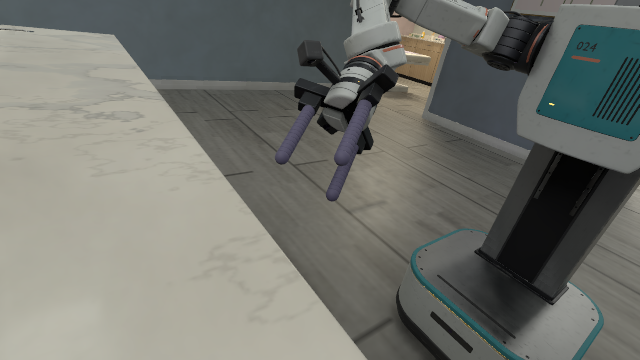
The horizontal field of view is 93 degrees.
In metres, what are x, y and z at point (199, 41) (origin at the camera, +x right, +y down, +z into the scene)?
(-1.287, -1.479, 3.268)

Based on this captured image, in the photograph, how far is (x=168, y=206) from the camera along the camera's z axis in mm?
267

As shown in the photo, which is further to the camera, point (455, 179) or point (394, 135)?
point (394, 135)

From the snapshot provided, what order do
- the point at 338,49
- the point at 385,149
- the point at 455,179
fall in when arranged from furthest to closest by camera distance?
the point at 338,49 > the point at 385,149 > the point at 455,179

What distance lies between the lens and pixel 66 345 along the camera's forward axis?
155mm

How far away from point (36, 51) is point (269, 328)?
2.894 ft

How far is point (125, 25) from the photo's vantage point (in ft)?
9.37

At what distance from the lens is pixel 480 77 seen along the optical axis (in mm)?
3255

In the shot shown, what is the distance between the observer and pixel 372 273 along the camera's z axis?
131.2 cm

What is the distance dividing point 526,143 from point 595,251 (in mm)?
1548

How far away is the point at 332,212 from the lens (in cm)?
167.9

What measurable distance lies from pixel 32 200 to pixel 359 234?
1388 millimetres

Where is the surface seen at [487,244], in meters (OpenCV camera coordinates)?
(0.593, 0.228, 1.083)

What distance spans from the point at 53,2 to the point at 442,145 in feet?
11.90

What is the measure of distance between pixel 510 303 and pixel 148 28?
3.54 meters

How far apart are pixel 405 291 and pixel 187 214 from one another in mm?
948

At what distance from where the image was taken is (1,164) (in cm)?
28.4

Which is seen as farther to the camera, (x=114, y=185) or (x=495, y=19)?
(x=495, y=19)

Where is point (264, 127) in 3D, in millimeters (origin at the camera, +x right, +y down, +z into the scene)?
(-491, -464, 2707)

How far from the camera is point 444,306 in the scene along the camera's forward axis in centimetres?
90.3

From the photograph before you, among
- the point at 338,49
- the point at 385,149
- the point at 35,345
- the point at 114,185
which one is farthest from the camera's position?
the point at 338,49

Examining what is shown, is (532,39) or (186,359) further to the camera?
(532,39)

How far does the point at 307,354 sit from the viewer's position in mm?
169
